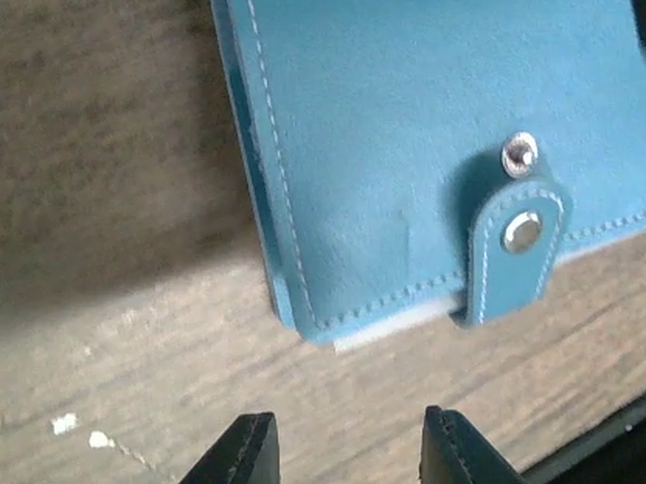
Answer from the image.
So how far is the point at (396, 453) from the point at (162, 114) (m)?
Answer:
0.109 metres.
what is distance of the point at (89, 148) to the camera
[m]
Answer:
0.112 metres.
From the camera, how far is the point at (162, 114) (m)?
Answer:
0.114 metres.
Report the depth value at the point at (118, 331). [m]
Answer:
0.126 metres.
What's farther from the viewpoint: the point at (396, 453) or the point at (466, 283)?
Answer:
The point at (396, 453).
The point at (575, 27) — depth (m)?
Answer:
0.117 metres.
